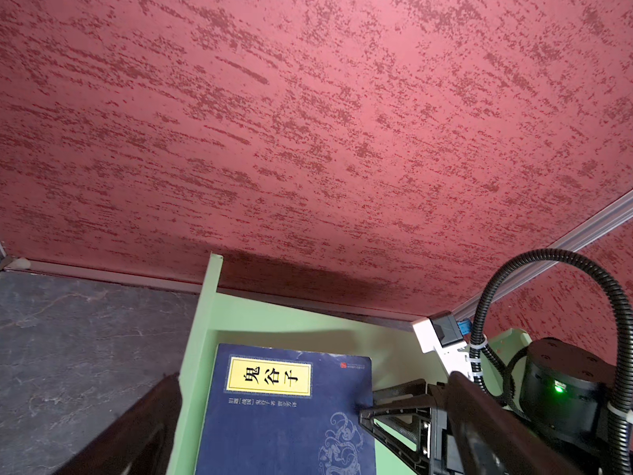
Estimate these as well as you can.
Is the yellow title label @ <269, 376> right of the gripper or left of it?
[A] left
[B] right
[A] left
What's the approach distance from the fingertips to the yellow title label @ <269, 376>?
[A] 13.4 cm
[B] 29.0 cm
[A] 13.4 cm
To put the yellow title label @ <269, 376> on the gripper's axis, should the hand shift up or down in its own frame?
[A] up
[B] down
[B] down
